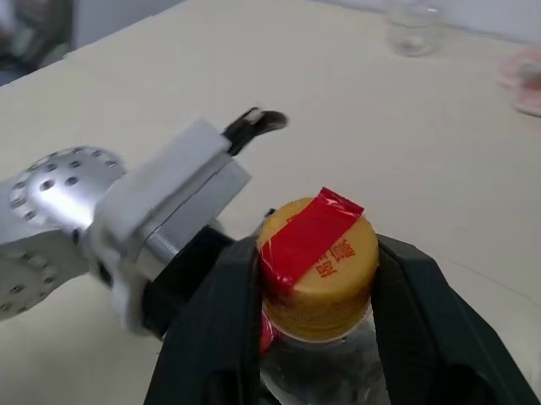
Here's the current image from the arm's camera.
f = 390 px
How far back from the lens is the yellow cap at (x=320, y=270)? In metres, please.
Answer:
Somewhere near 0.086 metres.
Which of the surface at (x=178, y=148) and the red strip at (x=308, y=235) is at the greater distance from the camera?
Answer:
I'd go with the surface at (x=178, y=148).
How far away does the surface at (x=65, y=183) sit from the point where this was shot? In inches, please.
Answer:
It's about 7.8 inches away.
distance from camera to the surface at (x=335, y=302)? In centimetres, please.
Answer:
Looks like 8.5 centimetres.
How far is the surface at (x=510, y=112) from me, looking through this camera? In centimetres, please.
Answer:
42.9 centimetres, roughly.
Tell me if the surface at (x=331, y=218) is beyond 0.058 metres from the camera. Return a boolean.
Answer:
True
